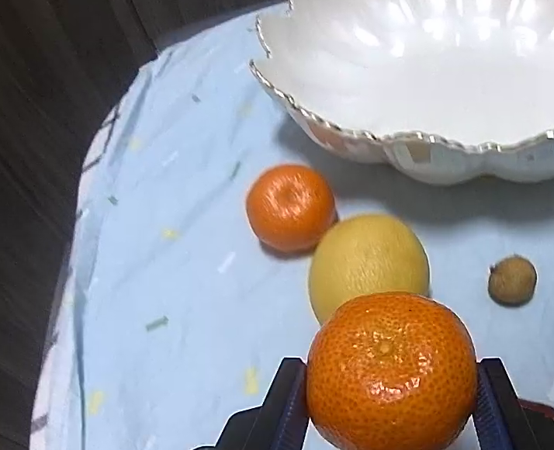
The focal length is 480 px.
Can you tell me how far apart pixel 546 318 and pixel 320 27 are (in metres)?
0.269

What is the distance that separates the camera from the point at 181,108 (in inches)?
15.40

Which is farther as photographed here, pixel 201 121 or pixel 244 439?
pixel 201 121

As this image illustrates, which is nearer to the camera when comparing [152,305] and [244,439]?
[244,439]

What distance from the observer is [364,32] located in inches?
14.30

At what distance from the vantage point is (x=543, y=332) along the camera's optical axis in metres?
0.191

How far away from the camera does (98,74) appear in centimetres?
68.5

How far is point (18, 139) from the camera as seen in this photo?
0.761 meters

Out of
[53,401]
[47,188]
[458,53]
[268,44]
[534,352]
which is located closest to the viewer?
[534,352]

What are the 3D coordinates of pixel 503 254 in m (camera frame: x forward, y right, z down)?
(0.224, 0.115, 0.015)

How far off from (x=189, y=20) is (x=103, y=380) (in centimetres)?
53.6

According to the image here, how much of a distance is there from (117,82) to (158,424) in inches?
23.90

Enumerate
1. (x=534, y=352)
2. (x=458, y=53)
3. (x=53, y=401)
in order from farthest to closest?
(x=458, y=53)
(x=53, y=401)
(x=534, y=352)

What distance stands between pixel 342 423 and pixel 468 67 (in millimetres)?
305

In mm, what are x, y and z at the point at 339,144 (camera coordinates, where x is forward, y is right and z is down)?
(239, 31, -41)

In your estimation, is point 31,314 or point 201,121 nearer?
point 201,121

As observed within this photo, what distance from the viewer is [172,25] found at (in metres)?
0.635

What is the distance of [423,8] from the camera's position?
364 mm

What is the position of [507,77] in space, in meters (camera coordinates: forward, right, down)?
(0.306, 0.162, -0.111)

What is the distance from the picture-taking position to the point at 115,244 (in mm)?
309

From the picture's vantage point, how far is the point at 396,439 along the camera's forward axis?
9.4 cm

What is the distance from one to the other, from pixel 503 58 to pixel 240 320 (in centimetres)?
27.1

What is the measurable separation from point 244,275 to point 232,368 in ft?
0.180
